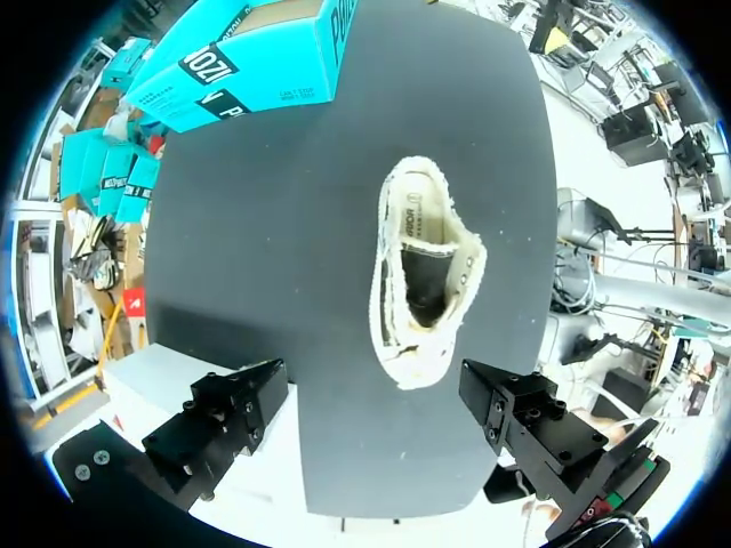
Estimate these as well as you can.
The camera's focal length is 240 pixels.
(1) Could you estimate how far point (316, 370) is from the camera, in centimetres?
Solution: Roughly 30.4 centimetres from the viewpoint.
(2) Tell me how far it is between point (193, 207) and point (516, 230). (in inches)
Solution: It comes to 18.7 inches.
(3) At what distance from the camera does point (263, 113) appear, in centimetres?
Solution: Looks like 26.7 centimetres.
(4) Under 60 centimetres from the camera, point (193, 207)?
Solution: Yes
